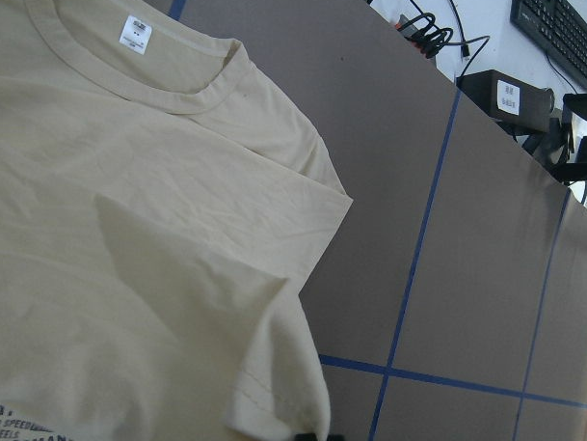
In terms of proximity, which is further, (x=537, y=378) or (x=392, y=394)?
(x=537, y=378)

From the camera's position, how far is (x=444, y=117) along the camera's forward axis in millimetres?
623

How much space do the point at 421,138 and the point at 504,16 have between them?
0.50m

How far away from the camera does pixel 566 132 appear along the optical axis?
1.00 meters

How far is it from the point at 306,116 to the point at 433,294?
0.32m

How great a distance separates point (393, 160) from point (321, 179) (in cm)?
12.6

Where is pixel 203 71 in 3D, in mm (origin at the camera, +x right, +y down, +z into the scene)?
(-79, -131, 395)

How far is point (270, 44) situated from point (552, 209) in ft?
2.23

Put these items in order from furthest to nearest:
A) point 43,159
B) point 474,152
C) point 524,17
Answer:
point 524,17 → point 474,152 → point 43,159

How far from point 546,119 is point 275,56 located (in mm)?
691

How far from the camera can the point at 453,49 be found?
2.601 ft

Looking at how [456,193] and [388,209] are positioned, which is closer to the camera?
[388,209]

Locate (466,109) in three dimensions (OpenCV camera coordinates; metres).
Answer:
(0.253, -0.162, 0.656)

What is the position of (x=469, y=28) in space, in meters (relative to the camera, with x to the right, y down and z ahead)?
(0.324, -0.353, 0.826)

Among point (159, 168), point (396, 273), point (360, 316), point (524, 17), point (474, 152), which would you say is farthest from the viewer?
point (524, 17)

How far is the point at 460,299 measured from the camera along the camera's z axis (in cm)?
67.0

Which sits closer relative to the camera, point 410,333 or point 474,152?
point 410,333

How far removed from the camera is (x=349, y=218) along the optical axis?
0.52 m

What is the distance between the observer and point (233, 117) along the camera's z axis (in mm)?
416

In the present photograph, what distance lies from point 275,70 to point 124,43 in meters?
0.15

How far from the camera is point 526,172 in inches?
30.75

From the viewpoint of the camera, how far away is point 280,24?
0.45 m

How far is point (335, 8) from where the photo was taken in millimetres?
488
